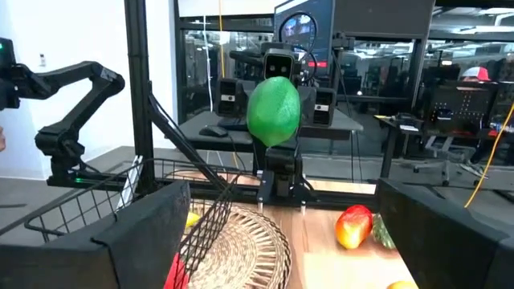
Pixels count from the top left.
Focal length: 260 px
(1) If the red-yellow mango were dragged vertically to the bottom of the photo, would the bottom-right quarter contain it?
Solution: yes
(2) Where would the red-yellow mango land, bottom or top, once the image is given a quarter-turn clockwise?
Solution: bottom
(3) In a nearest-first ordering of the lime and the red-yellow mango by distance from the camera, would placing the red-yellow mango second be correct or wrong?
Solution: correct
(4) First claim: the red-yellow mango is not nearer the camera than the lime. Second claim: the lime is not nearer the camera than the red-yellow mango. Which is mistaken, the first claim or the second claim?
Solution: the second claim
